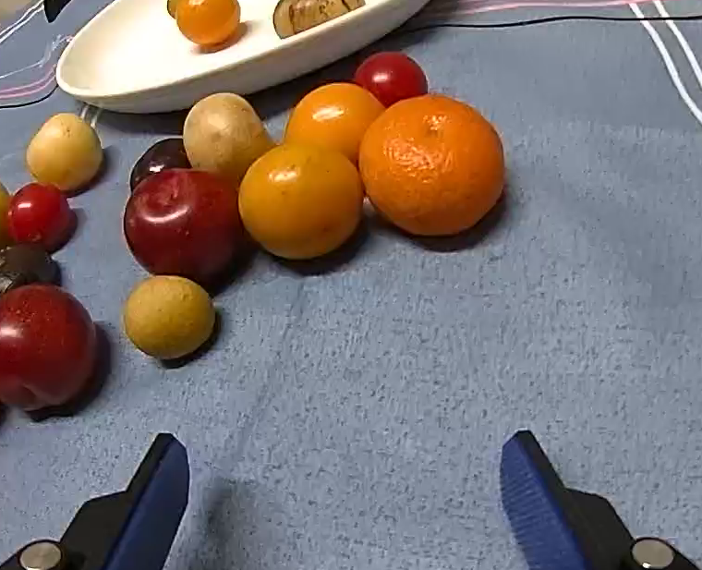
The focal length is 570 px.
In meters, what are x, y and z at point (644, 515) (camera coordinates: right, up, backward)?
(0.063, -0.049, -0.104)

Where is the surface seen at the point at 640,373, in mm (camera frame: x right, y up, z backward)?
(72, -22, -127)

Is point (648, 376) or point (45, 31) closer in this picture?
point (648, 376)

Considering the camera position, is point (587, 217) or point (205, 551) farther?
point (587, 217)

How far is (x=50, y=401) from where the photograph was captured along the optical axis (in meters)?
0.154

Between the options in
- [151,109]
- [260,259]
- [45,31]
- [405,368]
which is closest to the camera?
[405,368]

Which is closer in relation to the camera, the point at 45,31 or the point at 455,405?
the point at 455,405

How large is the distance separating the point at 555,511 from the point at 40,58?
0.526m

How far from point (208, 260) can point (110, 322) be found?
0.049m

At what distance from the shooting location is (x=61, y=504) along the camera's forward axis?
13.9 cm

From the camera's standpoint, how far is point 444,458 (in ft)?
0.419

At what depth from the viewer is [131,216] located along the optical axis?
0.167m

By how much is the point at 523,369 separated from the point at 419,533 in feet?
0.162

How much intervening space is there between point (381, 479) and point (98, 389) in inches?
3.84

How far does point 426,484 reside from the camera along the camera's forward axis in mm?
124

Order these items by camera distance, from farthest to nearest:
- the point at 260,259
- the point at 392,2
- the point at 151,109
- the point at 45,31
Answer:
the point at 45,31, the point at 151,109, the point at 392,2, the point at 260,259

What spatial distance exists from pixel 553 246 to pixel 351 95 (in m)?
0.086

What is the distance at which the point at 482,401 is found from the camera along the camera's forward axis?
13.5 centimetres

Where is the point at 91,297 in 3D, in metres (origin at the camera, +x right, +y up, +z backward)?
(-0.097, -0.004, -0.198)

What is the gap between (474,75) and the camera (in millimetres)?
229

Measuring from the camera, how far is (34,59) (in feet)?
1.438

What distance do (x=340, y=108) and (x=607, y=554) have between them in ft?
0.518

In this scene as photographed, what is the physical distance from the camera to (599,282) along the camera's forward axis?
0.485 feet
